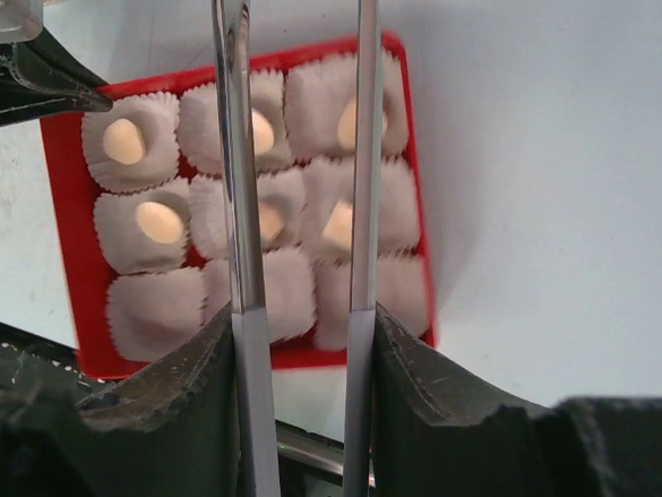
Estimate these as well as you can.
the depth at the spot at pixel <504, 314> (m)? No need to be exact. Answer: 0.35 meters.
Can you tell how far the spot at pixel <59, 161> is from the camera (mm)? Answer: 345 millimeters.
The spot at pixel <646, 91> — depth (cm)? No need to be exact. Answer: 32 centimeters.
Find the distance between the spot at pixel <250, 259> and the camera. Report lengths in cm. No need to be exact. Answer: 11 centimeters.
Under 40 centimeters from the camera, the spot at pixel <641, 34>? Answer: Yes.
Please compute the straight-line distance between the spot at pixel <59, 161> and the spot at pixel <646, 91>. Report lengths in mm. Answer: 401 millimeters.
